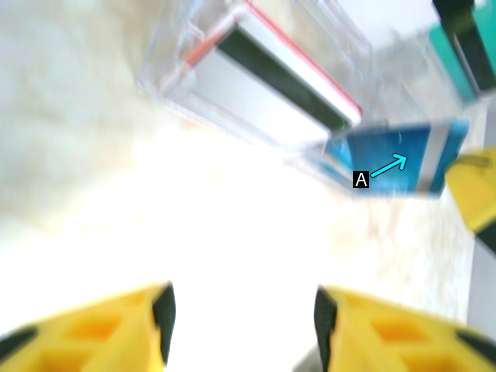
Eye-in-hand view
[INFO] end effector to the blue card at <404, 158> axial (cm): 10.7
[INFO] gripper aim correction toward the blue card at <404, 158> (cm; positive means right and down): [9.7, -0.7]
